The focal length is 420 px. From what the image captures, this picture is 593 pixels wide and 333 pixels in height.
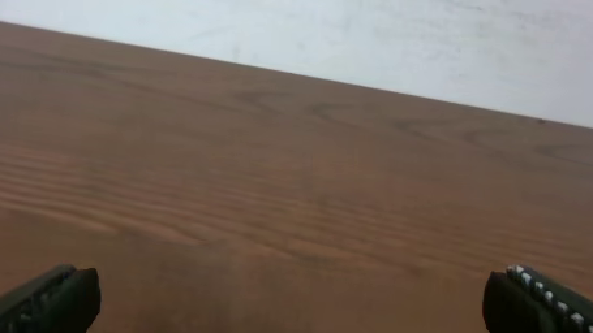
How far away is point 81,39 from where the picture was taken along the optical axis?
0.571 m

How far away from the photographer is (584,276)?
372 millimetres

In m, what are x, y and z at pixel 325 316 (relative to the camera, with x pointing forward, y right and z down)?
(0.291, 0.019, 0.101)

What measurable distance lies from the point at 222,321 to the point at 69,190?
0.169 m

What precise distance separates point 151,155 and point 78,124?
87mm

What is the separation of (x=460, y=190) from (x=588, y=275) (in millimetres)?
130

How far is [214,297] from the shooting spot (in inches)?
11.29

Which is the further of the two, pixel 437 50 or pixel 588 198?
pixel 437 50

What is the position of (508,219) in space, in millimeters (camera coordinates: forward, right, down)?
(419, 209, 52)

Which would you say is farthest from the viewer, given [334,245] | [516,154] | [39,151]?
[516,154]

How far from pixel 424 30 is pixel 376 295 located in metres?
0.401

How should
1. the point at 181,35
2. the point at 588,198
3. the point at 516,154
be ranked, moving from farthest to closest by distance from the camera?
the point at 181,35 → the point at 516,154 → the point at 588,198

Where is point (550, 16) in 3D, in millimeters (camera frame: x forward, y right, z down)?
(559, 344, -204)

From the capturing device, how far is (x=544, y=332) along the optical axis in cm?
8.1

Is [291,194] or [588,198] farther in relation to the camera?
[588,198]

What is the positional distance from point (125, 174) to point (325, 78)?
1.118 ft

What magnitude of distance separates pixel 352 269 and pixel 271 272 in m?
0.063

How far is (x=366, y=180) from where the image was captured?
429 mm

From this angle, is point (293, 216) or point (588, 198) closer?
point (293, 216)

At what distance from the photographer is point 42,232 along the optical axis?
302mm

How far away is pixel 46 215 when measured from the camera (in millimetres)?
314

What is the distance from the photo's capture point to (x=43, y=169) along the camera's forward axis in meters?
0.352

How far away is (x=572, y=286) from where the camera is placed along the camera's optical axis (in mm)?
359
